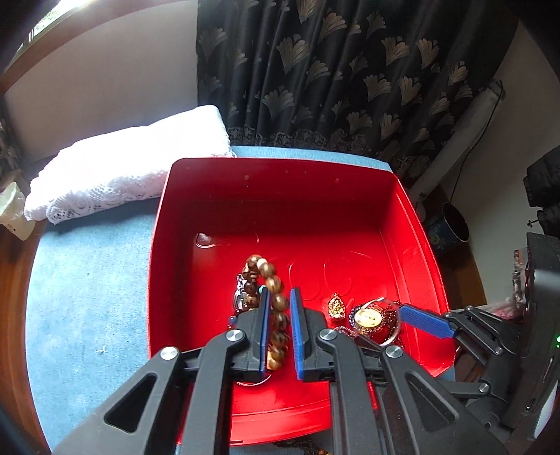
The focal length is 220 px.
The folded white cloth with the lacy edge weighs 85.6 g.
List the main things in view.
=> Red tray, jewellery, white cloth, curtain, blue surface, black gripper
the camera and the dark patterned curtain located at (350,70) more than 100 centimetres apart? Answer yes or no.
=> No
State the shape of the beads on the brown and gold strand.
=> Round
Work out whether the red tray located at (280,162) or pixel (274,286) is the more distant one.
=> The red tray located at (280,162)
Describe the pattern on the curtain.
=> It has rows of pale, fan-like motifs on a dark background.
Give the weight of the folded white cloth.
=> 85.6 g
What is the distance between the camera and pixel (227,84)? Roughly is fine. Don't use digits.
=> Sixty-two centimetres
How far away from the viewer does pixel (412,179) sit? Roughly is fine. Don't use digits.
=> One hundred five centimetres
